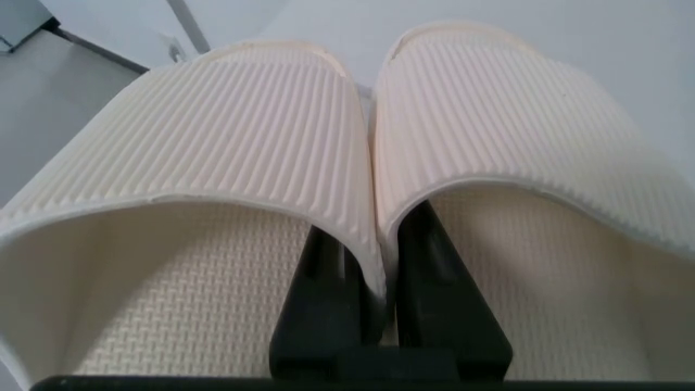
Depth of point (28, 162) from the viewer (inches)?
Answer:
Roughly 54.9 in.
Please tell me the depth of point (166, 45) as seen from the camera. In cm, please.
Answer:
Roughly 116.6 cm.
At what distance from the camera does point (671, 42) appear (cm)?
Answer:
Roughly 28.0 cm.
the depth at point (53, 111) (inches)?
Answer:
Roughly 58.3 in.
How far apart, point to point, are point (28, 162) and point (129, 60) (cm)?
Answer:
Roughly 56.2 cm.
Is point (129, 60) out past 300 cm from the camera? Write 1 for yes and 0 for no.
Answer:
0
